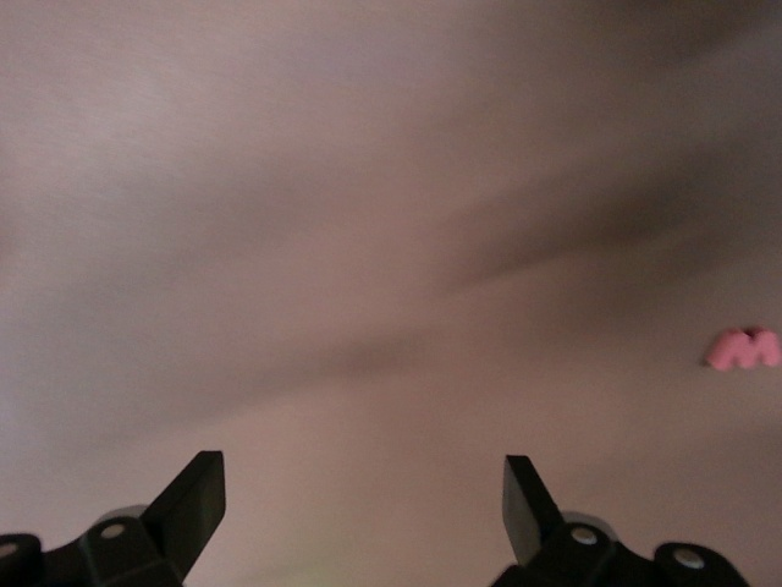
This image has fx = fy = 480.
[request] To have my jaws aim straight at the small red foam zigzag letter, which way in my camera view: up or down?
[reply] Nudge it up.
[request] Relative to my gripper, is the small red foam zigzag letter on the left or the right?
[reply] Right, I think.
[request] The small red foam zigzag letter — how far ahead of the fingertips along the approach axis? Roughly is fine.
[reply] 11 cm forward.
